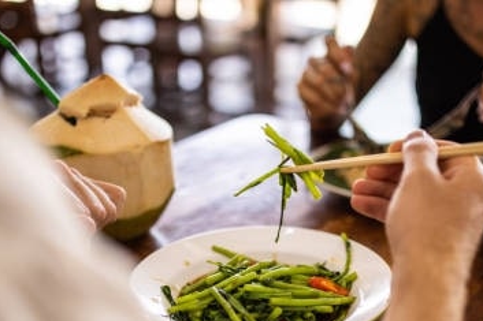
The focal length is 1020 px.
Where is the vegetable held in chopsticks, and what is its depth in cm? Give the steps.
Location: (286, 178)
Edge pixels: (270, 124), (279, 236)
Span in the image = sqrt((279 - 270)**2 + (236 - 124)**2) = 112 px
True span ~ 10.1 cm
Depth = focal length * true span / span in the image = 1020 * 10.1 / 112 = 92.0 cm
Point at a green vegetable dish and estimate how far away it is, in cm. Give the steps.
Location: (263, 298)
Edge pixels: (168, 305), (355, 297)
Span in the image = sqrt((355 - 168)**2 + (305 - 297)**2) = 187 px
True span ~ 15.2 cm
Depth = focal length * true span / span in the image = 1020 * 15.2 / 187 = 82.9 cm
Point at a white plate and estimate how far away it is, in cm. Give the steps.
Location: (262, 246)
Edge pixels: (130, 279), (390, 279)
Span in the image = 390 - 130 = 260 px
True span ~ 22.5 cm
Depth = focal length * true span / span in the image = 1020 * 22.5 / 260 = 88.3 cm
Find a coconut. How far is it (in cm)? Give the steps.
Location: (115, 148)
Edge pixels: (73, 90), (162, 212)
Span in the image = sqrt((162 - 73)**2 + (212 - 90)**2) = 151 px
True span ~ 13.8 cm
Depth = focal length * true span / span in the image = 1020 * 13.8 / 151 = 93.2 cm
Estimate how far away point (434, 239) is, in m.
0.677
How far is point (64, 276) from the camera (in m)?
0.480
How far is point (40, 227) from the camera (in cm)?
47.9
